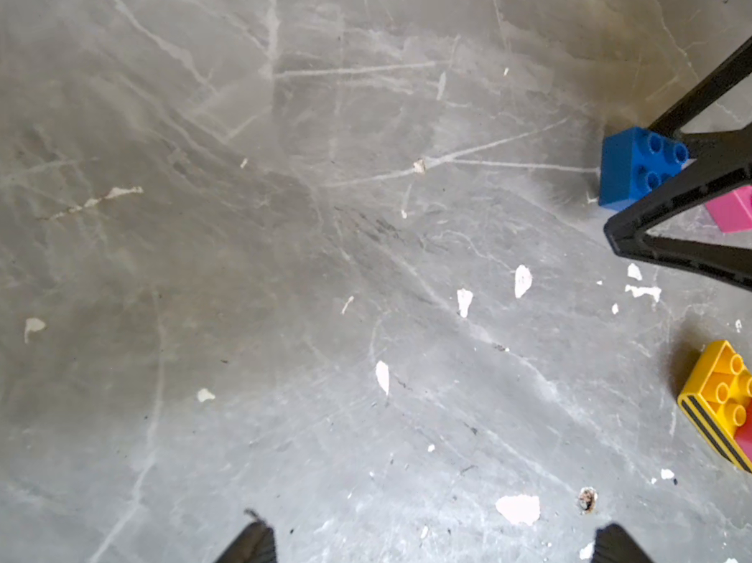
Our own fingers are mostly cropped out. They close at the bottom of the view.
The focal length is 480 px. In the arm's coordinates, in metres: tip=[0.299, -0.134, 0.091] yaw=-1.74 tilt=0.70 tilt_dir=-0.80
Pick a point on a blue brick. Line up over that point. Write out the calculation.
Blue brick: at (638, 163)
Spot straight below the gripper: (323, 452)
Error right in the picture ≈ 0.128 m
Error up in the picture ≈ 0.104 m
Picture right, in the arm's axes = (cos(yaw), sin(yaw)) = (cos(-1.74), sin(-1.74)) = (-0.168, -0.986)
Picture up, in the arm's axes = (-sin(yaw), cos(yaw)) = (0.986, -0.168)
Move = error right × picture right + error up × picture up = 0.128 × (-0.168, -0.986) + 0.104 × (0.986, -0.168) = (0.081, -0.144) m
New position = tip + move = (0.299, -0.134) + (0.081, -0.144) = (0.380, -0.278) m
Distance to move = √(0.081² + (-0.144)²) = 0.165 m
Lined up before moving (within 0.02 m)? 0.165 ≥ 0.02, so no
